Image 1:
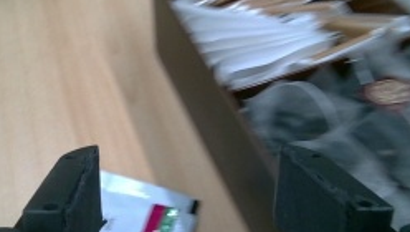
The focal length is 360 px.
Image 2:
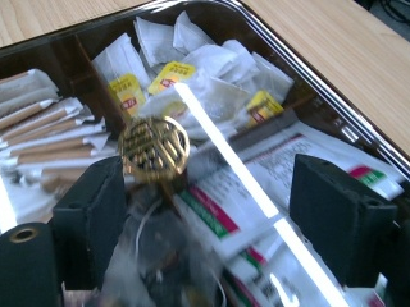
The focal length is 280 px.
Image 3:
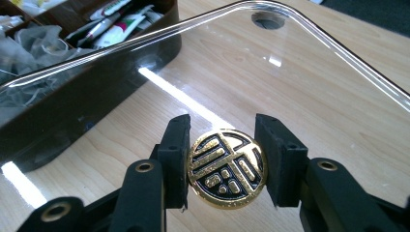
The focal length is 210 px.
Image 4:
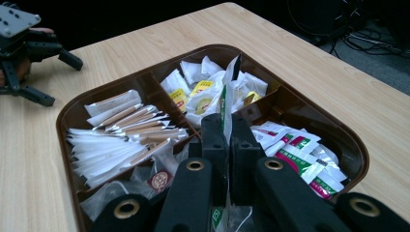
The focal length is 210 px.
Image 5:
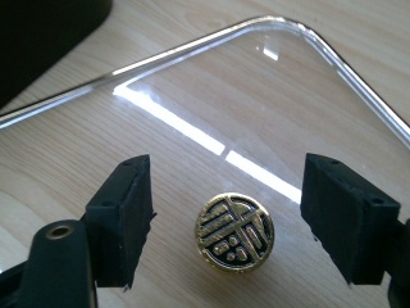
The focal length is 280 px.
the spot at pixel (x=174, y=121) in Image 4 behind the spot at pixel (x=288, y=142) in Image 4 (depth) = 37 mm
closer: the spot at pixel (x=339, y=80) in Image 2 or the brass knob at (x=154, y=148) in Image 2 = The brass knob at (x=154, y=148) in Image 2
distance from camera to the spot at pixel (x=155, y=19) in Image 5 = 206 mm
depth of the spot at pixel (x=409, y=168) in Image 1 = 153 mm
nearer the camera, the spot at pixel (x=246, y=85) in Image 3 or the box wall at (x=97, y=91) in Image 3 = The box wall at (x=97, y=91) in Image 3
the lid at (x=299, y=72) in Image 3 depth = 260 mm
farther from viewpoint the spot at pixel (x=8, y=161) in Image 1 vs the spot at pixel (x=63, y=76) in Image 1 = The spot at pixel (x=63, y=76) in Image 1
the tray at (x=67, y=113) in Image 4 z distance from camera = 243 mm
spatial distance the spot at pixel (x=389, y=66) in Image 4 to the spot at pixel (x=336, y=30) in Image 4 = 433 mm
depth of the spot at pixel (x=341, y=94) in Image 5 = 183 mm
